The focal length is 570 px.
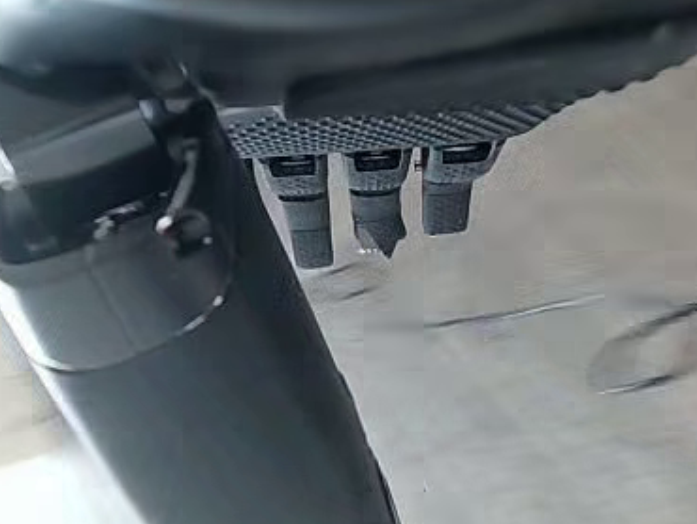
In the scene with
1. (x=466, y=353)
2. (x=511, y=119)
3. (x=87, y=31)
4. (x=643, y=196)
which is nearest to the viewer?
(x=87, y=31)

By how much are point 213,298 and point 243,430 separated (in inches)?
0.59

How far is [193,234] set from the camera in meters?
0.06

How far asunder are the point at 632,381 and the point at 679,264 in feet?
0.42

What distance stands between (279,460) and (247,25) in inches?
1.71

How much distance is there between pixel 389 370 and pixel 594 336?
30.2 centimetres

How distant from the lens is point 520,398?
2.296 feet

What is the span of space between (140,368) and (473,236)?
69.7 centimetres

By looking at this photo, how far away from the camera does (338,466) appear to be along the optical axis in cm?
6.4

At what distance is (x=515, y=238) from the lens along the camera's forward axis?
2.274ft

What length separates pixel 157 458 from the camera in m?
0.06

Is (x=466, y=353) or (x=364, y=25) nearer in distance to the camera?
(x=364, y=25)

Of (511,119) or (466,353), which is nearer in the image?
(511,119)

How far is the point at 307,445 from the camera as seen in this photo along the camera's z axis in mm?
62

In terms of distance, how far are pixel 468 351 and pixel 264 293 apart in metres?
0.72

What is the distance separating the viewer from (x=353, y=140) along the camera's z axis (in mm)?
105

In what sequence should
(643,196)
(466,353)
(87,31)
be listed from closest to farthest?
(87,31) < (643,196) < (466,353)

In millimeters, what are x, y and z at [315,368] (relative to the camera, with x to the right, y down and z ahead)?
(-4, 12, 63)

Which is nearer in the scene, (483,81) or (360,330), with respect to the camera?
(483,81)

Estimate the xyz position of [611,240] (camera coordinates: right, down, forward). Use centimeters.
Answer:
(27.3, -2.0, 62.3)

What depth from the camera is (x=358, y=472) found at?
0.219 ft

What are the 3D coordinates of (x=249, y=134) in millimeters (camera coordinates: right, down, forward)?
(-17, -22, 99)

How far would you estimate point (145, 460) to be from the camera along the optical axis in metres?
0.06
